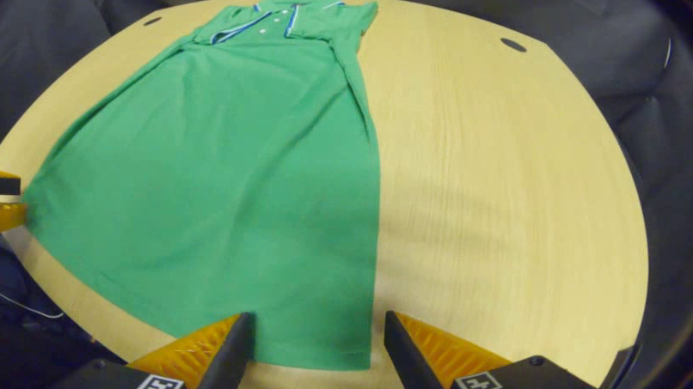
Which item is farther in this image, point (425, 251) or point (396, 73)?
point (396, 73)

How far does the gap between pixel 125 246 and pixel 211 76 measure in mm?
225

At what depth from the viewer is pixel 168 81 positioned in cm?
25.4

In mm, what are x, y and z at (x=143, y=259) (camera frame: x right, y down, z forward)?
(-138, 51, 146)

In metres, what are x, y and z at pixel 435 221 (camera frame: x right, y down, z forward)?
(0.061, 0.021, 0.181)

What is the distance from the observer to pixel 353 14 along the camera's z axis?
374 millimetres

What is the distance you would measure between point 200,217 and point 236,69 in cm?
21.0

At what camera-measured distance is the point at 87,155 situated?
0.188 m

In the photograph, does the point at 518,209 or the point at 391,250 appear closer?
the point at 391,250

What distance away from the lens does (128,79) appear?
256mm

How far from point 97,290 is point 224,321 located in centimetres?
11.9

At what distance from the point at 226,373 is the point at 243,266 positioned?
0.080 m

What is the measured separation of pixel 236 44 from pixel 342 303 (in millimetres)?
372

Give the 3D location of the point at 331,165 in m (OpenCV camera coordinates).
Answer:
(-0.011, -0.024, 0.198)

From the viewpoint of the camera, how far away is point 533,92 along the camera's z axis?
0.958 ft

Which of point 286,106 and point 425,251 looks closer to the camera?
point 425,251

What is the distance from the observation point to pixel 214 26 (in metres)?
0.343

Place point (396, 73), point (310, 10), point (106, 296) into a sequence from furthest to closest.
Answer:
point (310, 10), point (396, 73), point (106, 296)

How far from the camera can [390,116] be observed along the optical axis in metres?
0.236

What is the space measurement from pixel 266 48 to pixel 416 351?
37.4 centimetres

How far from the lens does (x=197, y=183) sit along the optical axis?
0.597ft

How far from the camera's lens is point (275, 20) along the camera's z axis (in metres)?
0.354

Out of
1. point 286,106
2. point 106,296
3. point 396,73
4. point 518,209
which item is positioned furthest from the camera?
point 396,73
